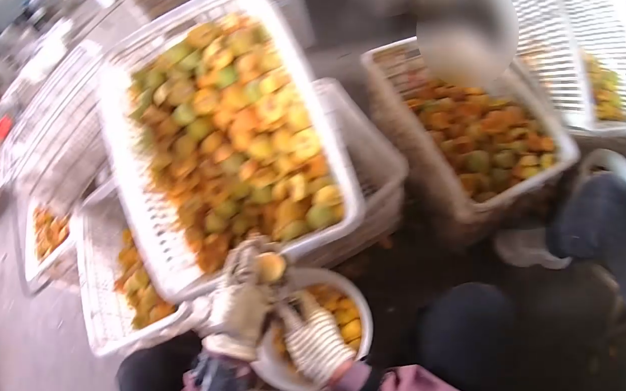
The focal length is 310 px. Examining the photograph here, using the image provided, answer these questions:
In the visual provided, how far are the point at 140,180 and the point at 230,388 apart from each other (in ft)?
1.321

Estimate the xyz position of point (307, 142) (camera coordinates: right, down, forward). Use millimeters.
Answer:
(-10, -92, 535)

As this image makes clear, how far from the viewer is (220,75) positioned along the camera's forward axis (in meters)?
0.540

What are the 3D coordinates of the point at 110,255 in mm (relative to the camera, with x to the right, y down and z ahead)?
(-644, 173, 816)

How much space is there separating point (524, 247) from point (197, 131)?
0.837 m

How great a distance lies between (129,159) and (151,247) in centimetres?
17.1

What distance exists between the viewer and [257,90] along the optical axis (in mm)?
525

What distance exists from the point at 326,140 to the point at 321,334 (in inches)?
11.67

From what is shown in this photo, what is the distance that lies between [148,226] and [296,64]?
1.229 feet

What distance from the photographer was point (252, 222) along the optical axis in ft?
2.079

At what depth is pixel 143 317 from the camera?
76.7 centimetres

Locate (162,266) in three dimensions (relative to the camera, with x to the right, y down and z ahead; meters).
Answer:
(-0.262, 0.117, 0.479)

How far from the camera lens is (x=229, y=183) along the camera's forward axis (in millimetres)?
598

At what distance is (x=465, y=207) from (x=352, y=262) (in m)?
0.340

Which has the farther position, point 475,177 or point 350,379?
point 475,177

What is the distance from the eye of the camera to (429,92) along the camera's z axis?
88.6 centimetres

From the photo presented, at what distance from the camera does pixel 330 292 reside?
64.3 centimetres

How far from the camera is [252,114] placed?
21.80 inches

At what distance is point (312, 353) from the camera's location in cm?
32.9
